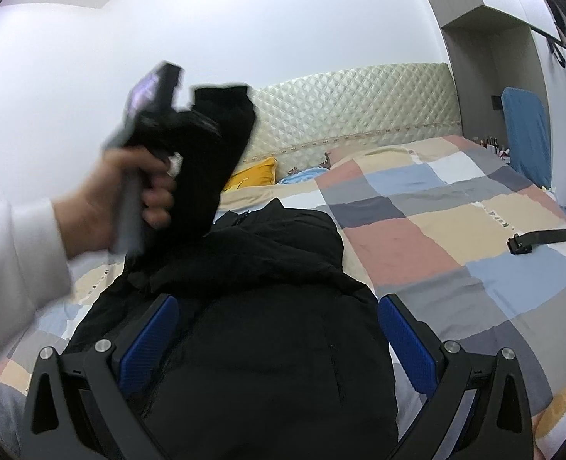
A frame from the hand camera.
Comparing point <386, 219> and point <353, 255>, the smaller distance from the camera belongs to point <353, 255>.
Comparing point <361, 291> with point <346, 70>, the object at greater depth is point <346, 70>.
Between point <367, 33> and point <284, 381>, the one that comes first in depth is point <284, 381>.
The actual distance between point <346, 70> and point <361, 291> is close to 1.116 metres.
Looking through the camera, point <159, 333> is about 0.087 metres away.
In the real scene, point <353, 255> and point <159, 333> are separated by 0.440 metres, point to point.
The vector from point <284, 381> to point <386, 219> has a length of 0.485 metres.
